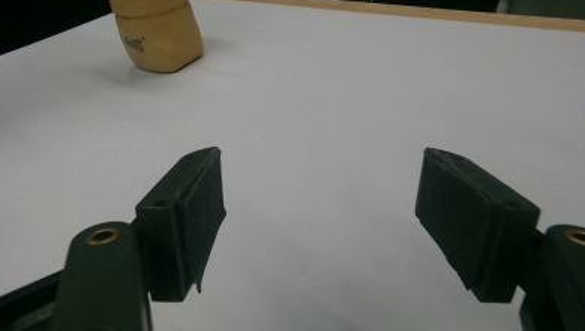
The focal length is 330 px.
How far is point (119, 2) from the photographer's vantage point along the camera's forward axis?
0.297m

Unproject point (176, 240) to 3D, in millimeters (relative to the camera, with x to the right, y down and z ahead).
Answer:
(-26, 17, 72)

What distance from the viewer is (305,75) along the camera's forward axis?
0.969 ft

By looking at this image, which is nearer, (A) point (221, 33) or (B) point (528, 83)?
(B) point (528, 83)

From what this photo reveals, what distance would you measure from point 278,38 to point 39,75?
280 mm

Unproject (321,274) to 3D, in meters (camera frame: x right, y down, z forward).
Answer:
(0.013, 0.050, 0.150)

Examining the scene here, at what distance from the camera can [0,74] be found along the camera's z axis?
1.292ft

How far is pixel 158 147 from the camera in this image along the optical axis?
0.791ft

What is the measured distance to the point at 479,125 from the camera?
0.698 ft

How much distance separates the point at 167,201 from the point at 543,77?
287 millimetres

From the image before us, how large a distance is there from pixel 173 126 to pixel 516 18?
0.391 meters

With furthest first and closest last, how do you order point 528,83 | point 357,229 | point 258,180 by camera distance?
point 528,83 > point 258,180 > point 357,229

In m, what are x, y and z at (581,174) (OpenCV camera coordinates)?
(0.154, 0.005, 0.171)

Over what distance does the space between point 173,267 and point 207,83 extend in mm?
262

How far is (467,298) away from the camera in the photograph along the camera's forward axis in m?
0.133

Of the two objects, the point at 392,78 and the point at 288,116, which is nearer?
the point at 288,116

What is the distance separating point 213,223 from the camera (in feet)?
0.312

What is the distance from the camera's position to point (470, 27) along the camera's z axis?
32.6cm

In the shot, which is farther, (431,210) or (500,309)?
(500,309)

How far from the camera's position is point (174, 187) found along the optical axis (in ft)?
0.255

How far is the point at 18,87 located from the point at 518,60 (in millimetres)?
496

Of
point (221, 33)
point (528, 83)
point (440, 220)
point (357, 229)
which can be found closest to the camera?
point (440, 220)

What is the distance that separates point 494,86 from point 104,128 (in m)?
0.312
